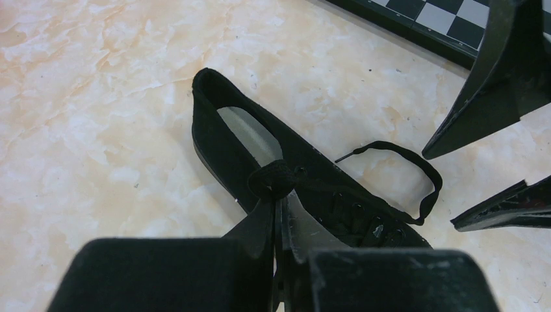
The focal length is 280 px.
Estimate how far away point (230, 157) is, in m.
0.20
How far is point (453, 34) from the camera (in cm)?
30.3
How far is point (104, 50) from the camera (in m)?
0.29
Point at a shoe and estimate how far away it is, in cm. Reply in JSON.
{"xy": [357, 216], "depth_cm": 19.3}
